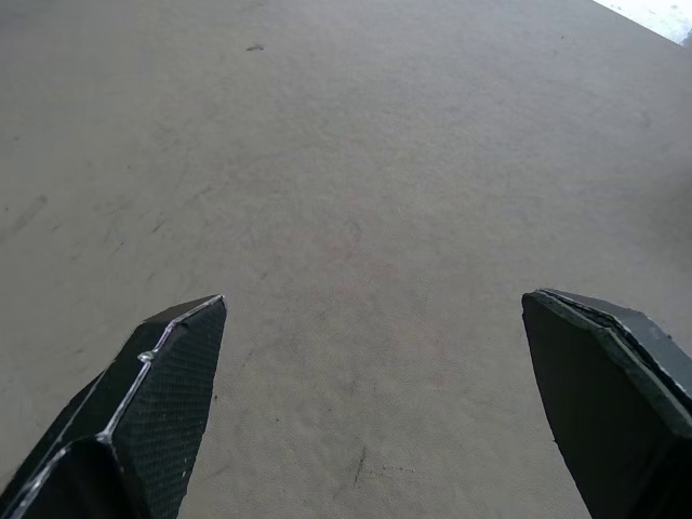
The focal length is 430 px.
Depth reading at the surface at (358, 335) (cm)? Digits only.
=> 14.4
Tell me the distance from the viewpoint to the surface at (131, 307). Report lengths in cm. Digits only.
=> 15.0
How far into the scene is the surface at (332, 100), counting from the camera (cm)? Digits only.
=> 19.7
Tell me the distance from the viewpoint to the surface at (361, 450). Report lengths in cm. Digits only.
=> 12.7
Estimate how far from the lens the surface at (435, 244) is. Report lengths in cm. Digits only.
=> 16.1
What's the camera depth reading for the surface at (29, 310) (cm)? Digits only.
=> 15.0
